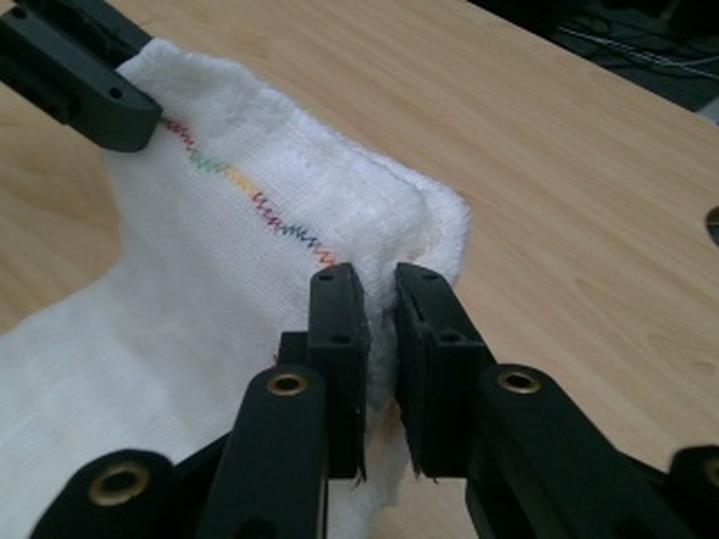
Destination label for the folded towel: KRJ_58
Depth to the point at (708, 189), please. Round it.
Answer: 29 centimeters
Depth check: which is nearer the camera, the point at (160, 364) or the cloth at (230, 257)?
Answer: the cloth at (230, 257)
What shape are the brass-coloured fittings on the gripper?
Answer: Round, like rings
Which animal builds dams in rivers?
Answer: The beaver
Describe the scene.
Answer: A black gripper in the foreground is pinching a white towel with a line of multicoloured zigzag stitching. Another black gripper holds the towel at the upper left. Below is a light wood-grain surface, with some cables in the dark background at the upper right.
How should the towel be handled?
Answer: Grip it firmly by its edges and move it slowly so it doesn't slip or bunch up.
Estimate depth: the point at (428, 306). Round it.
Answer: 9 centimeters
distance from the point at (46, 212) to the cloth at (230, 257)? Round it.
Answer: 17 centimeters
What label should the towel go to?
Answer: KRJ_58
